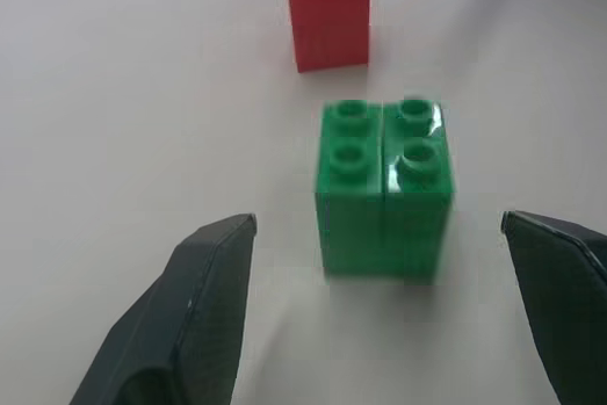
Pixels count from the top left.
What would you say the width of the block @ (x=348, y=195) is? Use centimetres. Digits only.
Answer:
1.4
Give an estimate of the overall length of the block @ (x=348, y=195). Use centimetres. Digits only.
Answer:
4.5
For this image, determine the depth of the block @ (x=348, y=195). Use centimetres. Digits only.
Answer:
9.9
